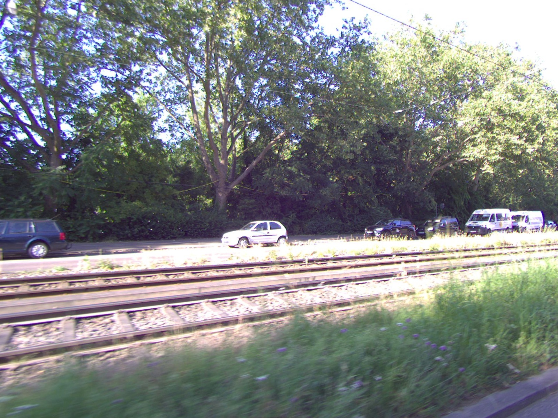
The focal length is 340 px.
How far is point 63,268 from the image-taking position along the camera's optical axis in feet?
27.0

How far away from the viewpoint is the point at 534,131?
95.3 ft

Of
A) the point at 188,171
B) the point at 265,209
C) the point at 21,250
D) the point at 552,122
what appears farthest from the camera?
the point at 552,122

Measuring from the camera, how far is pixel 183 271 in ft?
28.2

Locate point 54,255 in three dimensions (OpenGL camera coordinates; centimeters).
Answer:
(-837, -167, -1269)

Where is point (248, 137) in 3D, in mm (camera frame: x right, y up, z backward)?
(-2733, 6193, -30714)

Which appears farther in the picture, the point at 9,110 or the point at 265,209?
the point at 265,209

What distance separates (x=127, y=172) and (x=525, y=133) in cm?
3215

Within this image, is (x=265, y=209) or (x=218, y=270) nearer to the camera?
(x=218, y=270)

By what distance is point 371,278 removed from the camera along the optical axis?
778 centimetres

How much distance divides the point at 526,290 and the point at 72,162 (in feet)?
81.5

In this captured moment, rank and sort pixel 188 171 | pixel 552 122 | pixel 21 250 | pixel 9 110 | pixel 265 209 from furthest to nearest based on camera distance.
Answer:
pixel 552 122 → pixel 265 209 → pixel 188 171 → pixel 9 110 → pixel 21 250

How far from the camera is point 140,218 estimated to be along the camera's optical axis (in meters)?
20.4

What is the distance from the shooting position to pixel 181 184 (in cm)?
2389

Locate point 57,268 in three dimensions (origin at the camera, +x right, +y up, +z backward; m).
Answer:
(-5.35, -1.39, -8.22)

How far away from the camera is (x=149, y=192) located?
21322 millimetres

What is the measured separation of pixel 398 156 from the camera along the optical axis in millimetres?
38712

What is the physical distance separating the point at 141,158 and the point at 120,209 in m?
3.87

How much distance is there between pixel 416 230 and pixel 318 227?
8151 millimetres

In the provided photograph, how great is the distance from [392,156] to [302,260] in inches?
1048

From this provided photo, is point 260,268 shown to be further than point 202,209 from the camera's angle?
No

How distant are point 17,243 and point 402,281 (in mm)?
13335

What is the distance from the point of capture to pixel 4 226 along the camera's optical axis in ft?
40.8
